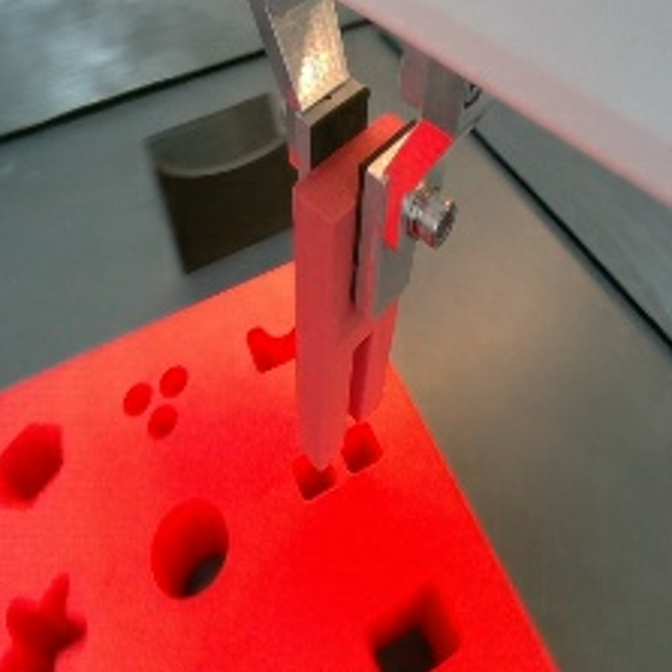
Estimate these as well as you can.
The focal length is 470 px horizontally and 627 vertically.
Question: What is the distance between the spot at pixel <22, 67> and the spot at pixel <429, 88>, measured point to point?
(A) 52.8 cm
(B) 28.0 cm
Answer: (A) 52.8 cm

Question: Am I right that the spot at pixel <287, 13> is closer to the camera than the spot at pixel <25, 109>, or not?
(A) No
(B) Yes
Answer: (B) Yes

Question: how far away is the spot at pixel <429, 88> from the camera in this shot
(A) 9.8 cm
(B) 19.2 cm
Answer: (A) 9.8 cm

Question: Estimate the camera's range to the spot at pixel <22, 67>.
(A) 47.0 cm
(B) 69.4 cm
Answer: (A) 47.0 cm

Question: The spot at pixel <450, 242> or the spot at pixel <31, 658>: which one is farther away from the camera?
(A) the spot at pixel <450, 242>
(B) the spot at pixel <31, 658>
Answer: (A) the spot at pixel <450, 242>

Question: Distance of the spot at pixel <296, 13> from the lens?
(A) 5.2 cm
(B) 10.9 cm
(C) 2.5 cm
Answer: (B) 10.9 cm

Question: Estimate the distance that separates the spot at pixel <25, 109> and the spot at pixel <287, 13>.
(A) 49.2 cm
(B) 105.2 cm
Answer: (A) 49.2 cm

